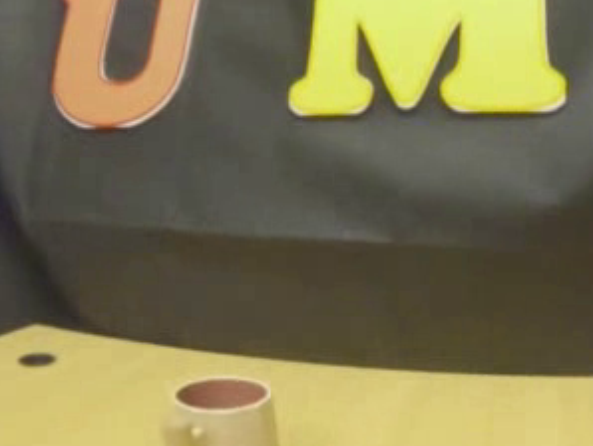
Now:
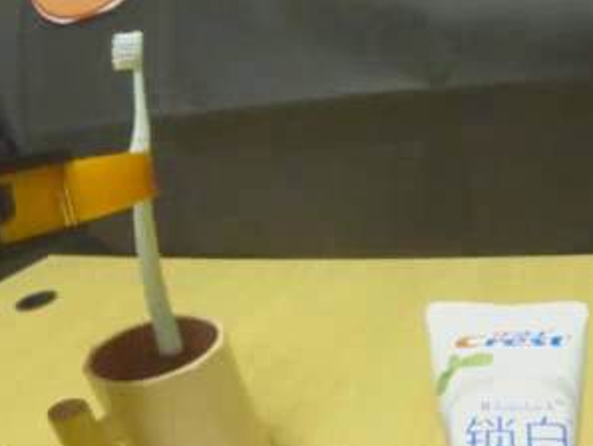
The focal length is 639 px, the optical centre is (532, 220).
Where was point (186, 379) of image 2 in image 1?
[236, 417]
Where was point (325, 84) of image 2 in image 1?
[310, 226]
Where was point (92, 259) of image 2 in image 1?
[88, 336]
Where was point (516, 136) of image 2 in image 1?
[450, 282]
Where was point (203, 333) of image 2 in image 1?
[250, 395]
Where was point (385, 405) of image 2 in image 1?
out of view
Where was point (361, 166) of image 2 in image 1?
[329, 292]
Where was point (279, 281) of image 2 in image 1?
[259, 373]
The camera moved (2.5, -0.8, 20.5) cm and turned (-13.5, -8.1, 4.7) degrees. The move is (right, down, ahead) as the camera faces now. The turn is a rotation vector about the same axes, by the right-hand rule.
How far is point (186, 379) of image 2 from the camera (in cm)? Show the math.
Match in image 1: (236, 417)
Lens distortion: too large to triangulate
Estimated depth ≈ 24.5 cm
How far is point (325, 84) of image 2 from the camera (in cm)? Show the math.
Match in image 1: (310, 226)
Lens distortion: too large to triangulate
Estimated depth ≈ 58.4 cm
